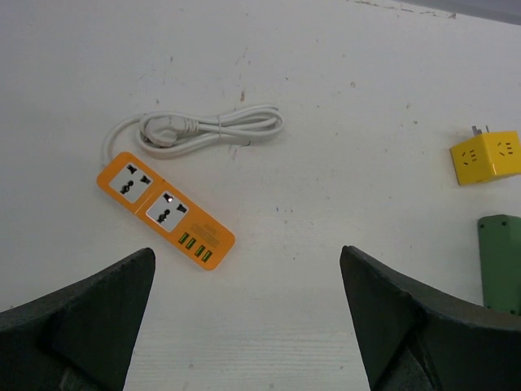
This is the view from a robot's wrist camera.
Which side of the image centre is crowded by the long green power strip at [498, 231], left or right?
right
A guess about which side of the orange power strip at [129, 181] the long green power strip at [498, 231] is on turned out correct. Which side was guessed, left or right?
right
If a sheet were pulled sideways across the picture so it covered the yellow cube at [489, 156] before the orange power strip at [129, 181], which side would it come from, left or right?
right
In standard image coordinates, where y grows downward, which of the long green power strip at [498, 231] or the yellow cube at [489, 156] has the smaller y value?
the yellow cube
